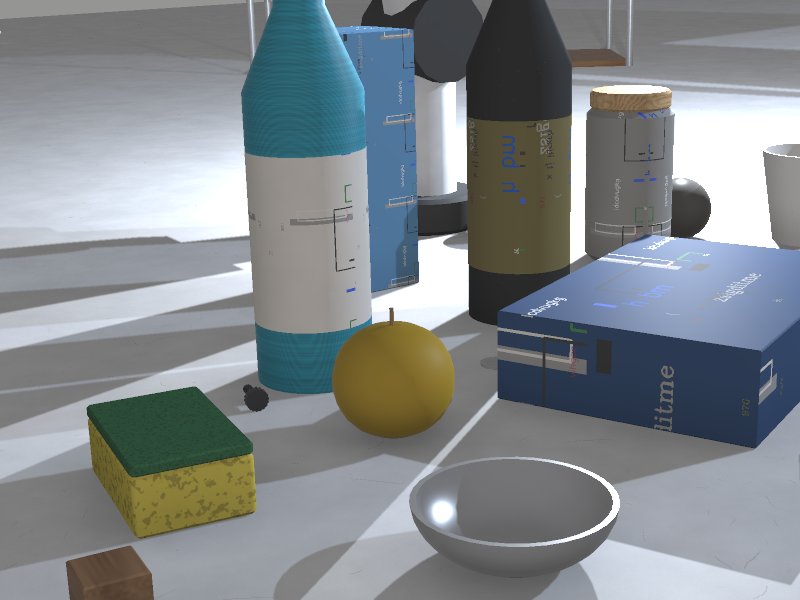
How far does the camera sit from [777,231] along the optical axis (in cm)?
113.6

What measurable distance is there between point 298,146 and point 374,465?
0.199 m

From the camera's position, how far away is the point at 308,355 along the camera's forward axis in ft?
2.566

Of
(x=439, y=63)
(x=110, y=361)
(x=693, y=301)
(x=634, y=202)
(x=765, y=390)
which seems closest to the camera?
(x=765, y=390)

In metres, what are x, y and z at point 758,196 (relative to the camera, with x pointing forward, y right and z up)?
(1.341, 0.384, 0.111)

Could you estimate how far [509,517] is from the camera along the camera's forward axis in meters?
0.603

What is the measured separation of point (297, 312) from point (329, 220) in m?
0.061

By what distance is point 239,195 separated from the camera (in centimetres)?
142.2

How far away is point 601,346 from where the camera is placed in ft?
2.374

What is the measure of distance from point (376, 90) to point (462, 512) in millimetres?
461

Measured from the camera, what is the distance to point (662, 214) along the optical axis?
1.066m

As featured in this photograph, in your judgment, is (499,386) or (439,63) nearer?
(499,386)

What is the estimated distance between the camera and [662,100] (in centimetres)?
104.0

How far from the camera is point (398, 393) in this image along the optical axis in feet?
2.235

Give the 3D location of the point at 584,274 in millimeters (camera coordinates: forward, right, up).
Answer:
(832, 123, 17)

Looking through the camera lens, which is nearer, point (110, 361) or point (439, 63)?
point (110, 361)

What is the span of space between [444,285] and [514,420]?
0.305 m
